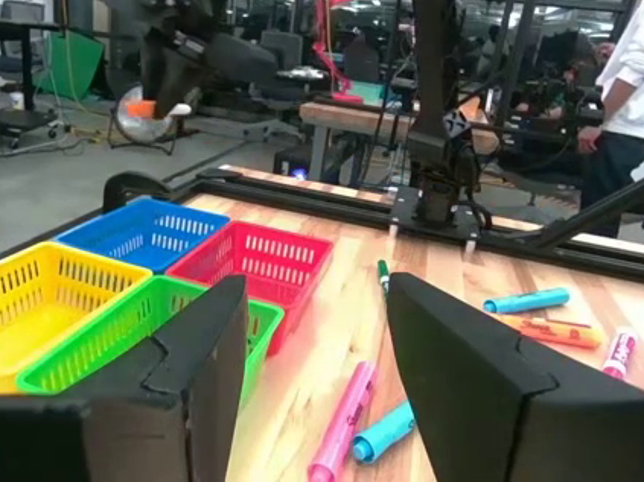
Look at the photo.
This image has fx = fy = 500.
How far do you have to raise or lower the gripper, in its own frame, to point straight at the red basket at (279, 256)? 16.7 centimeters down
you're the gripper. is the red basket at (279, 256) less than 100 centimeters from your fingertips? Yes
